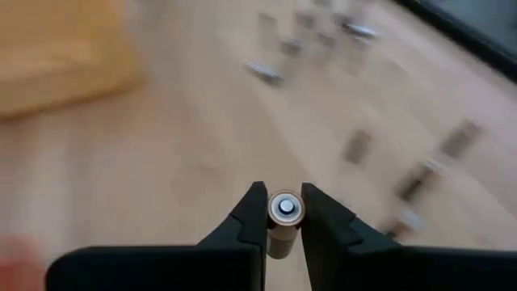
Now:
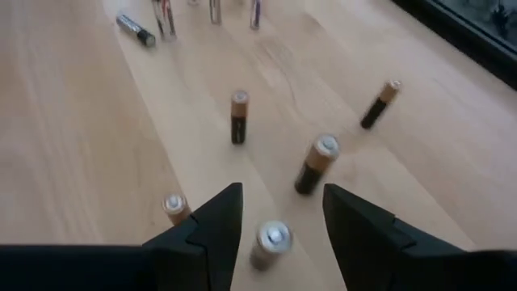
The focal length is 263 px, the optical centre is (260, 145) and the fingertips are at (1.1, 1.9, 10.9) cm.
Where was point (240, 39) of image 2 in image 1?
[342, 80]
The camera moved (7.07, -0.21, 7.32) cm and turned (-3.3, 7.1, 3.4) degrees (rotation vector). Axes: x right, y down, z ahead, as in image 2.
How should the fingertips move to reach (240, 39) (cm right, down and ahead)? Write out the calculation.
Match in image 1: (342, 80)
Lens distortion: small
Corrected for the turn = (342, 80) rotated by (3.3, -7.1, -3.4) degrees = (304, 62)
Shift in x = 304 - 240 = 64 px
Pixels from centre = 304 - 260 = 44 px
Depth = (focal length × move right - pixels from centre × move ahead) / shift = (263 × 7.07 - 44 × 7.32) / 64 = (1859.41 - 322.08) / 64 = 1537.33 / 64 = 24.0 cm
Right of the camera = (x - centre x) × depth / focal length = (240 - 260) × 24.0 / 263 = -1.8 cm
Down from the camera = (y - centre y) × depth / focal length = (39 - 145) × 24.0 / 263 = -9.7 cm
Offset = (right, down, depth) - fingertips = (-1.8, -9.7, 24.0) - (1.1, 1.9, 10.9) = (-2.9, -11.6, 13.1) cm
Is that point where the fingertips would close? no
